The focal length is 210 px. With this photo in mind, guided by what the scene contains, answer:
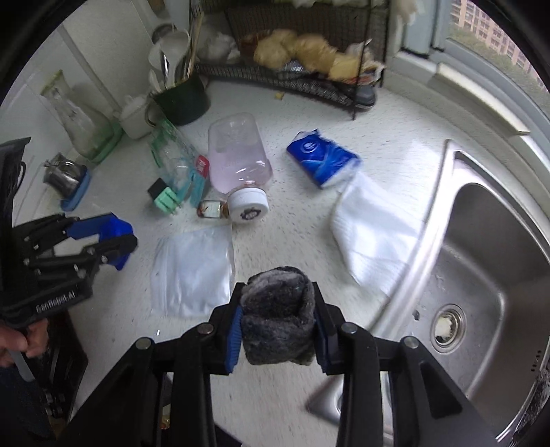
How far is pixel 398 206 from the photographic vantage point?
0.199 m

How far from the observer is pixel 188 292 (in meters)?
0.199

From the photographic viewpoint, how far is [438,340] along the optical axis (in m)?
0.287

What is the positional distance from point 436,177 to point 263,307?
27.3 cm

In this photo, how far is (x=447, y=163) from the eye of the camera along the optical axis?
21.5 centimetres

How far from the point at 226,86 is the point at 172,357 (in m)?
0.432

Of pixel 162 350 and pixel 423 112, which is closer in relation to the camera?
pixel 162 350

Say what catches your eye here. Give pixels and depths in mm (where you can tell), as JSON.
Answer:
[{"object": "grey fuzzy wad", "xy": [278, 320], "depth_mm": 90}, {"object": "steel sink", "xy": [481, 275]}, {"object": "toothpaste package", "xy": [172, 158]}, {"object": "white paper towel", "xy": [371, 227], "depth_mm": 195}, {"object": "small glass bottle", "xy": [210, 210]}, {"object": "wire rack", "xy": [294, 83]}]

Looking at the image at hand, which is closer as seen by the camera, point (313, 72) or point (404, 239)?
point (404, 239)

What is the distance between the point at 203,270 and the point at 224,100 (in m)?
0.294

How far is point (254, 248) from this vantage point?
0.207 meters

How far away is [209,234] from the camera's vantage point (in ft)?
0.717

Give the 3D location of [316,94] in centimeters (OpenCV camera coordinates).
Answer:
(6.6, -23.1, 28.3)

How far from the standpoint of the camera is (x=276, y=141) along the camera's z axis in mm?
254

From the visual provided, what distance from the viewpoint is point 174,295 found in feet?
0.657

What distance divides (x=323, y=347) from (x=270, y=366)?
0.126m

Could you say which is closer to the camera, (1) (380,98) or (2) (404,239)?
(2) (404,239)

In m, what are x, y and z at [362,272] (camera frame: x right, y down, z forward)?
(0.081, 0.035, 0.185)
